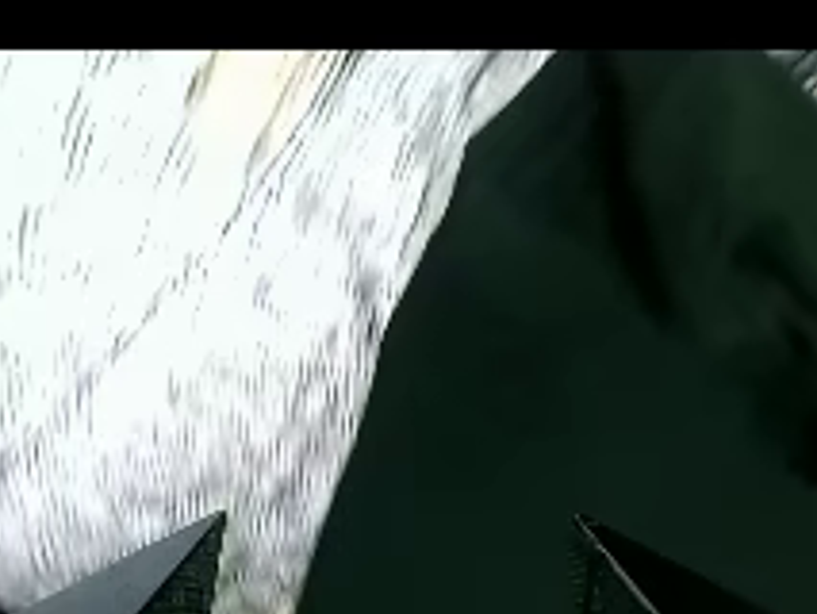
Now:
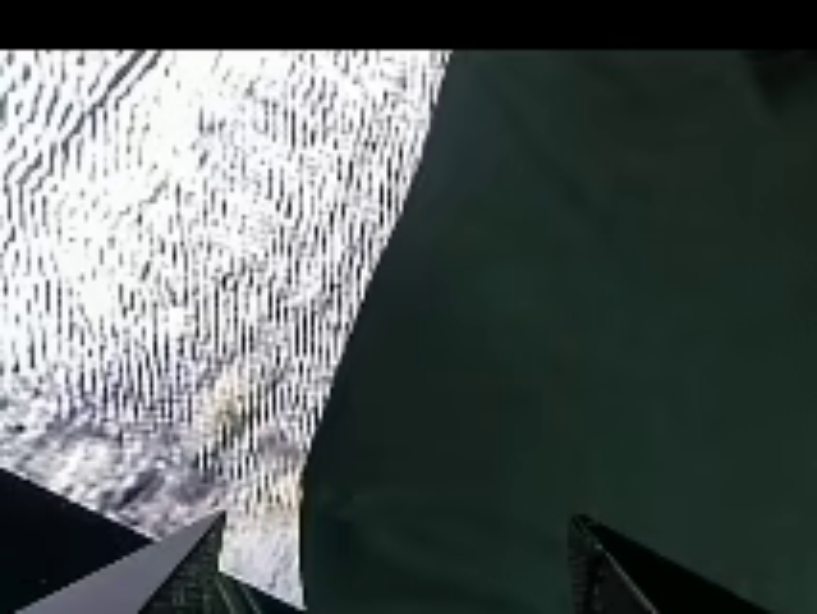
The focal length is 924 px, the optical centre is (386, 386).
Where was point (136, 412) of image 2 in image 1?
hidden
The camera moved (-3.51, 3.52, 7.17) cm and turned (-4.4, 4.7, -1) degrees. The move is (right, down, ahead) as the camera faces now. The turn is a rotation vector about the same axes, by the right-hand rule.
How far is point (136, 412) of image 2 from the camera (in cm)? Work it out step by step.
In image 1: hidden, so can't triangulate
Depth ≈ 22.0 cm
